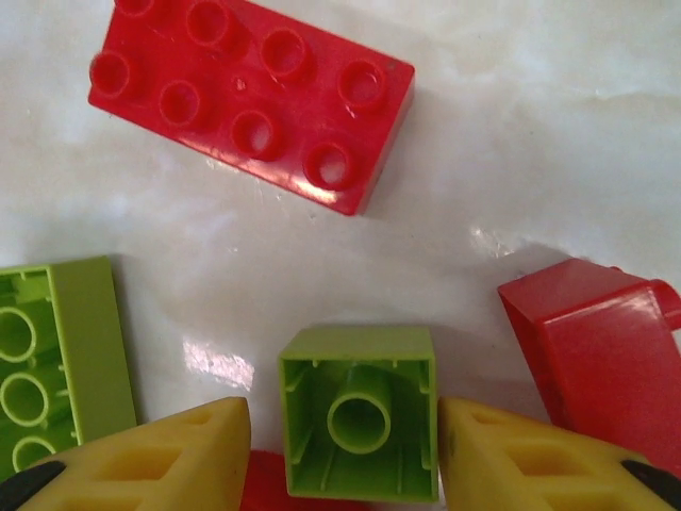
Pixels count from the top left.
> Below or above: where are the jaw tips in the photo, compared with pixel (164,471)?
above
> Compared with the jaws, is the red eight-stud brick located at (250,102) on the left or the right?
left
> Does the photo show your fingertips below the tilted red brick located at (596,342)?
yes
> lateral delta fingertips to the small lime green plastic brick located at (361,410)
right 0.4 centimeters
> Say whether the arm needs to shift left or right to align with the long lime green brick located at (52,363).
left
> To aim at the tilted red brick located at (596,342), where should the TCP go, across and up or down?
right 4.4 centimeters, up 2.8 centimeters
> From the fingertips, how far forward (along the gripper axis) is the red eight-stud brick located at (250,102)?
about 2.2 centimeters
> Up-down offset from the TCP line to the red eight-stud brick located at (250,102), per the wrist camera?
up 6.4 centimeters
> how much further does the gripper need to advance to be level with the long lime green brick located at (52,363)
about 1.3 centimeters
